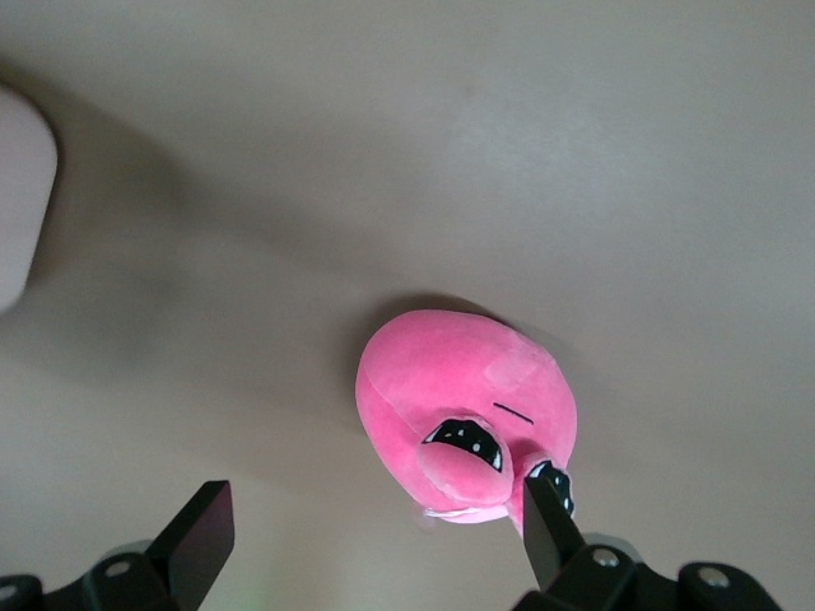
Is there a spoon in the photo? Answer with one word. No
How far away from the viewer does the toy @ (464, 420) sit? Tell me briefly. Close to 0.333m.
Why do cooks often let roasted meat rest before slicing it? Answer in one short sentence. Resting helps the meat keep more of its juices when it is cut.
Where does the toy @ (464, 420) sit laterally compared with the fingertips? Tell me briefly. 0.048m to the right, roughly.
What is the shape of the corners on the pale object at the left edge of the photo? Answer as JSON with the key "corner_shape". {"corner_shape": "rounded"}
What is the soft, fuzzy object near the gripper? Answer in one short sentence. It is a pink plush toy.
